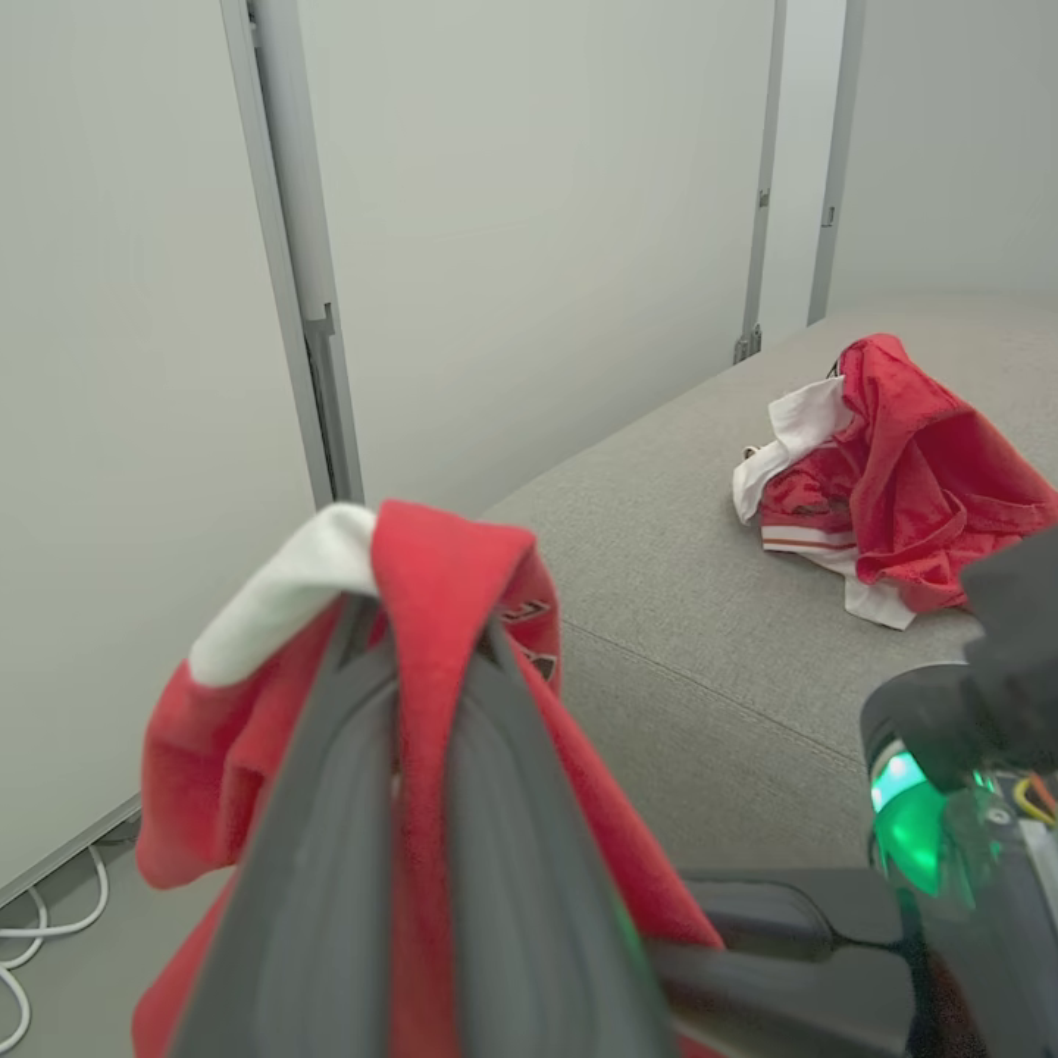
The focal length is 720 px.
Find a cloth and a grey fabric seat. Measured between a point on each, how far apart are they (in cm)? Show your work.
Cloth: at (888, 490), depth ~ 42.4 cm
Grey fabric seat: at (725, 666), depth ~ 43.7 cm
Gap in the image plane ~ 14.3 cm
Depth gap = 43.7 - 42.4 = 1.3 cm
Total distance = sqrt(gap in the image plane**2 + depth gap**2) = sqrt(14.3**2 + 1.3**2) = 14.4 cm
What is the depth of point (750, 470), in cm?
50.7
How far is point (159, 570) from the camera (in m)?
0.691
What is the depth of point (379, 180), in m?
0.749
